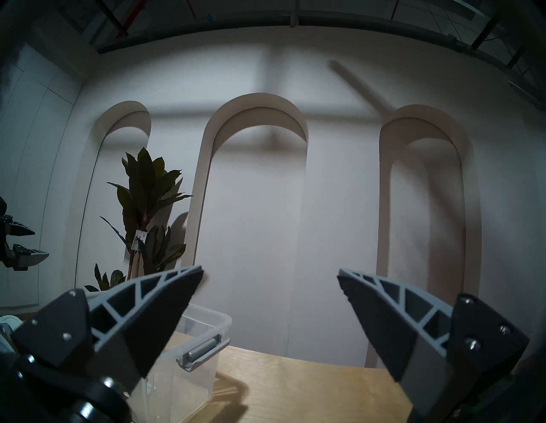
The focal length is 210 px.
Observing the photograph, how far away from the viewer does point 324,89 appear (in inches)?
59.57

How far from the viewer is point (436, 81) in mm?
1424

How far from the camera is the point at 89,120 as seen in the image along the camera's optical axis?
176.3cm

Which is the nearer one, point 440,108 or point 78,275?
point 440,108

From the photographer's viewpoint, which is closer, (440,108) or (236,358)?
(236,358)

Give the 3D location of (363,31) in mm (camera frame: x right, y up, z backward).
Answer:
(846, 1609, -1582)

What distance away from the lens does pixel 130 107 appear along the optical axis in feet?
5.94

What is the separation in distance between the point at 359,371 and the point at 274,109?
1.81 m

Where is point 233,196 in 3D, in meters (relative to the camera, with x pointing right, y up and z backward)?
(-0.293, 0.106, -1.645)

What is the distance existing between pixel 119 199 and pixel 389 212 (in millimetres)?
1841

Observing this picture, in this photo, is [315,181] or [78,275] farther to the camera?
[78,275]

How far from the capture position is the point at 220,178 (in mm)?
1686

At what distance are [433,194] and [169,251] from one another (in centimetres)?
197.6

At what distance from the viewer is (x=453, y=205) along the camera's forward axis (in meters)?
1.42

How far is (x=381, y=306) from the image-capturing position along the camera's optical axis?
0.07m

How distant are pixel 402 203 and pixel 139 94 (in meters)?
2.45

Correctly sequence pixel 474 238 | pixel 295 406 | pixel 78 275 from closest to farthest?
pixel 295 406
pixel 474 238
pixel 78 275

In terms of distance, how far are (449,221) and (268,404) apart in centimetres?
176.1

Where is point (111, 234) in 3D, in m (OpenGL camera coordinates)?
(-1.420, -0.219, -1.699)

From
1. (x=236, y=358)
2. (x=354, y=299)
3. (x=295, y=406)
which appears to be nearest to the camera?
(x=354, y=299)

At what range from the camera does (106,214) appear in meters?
1.75

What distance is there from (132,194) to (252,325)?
1194mm

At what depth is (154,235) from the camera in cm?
130.1
